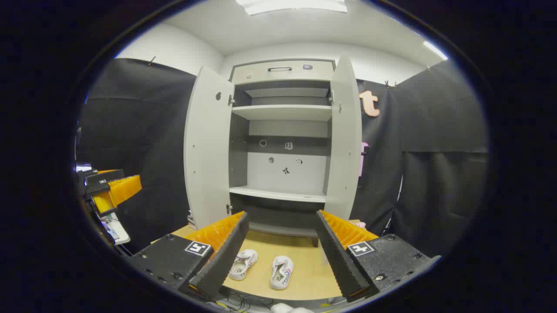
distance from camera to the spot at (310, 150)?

About 81.0 cm

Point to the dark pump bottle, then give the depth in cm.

I don't see a dark pump bottle.

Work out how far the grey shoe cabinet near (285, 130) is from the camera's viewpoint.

About 83.1 cm

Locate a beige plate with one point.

This image doesn't seem to have a beige plate in it.

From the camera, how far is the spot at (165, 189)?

About 86.0 cm

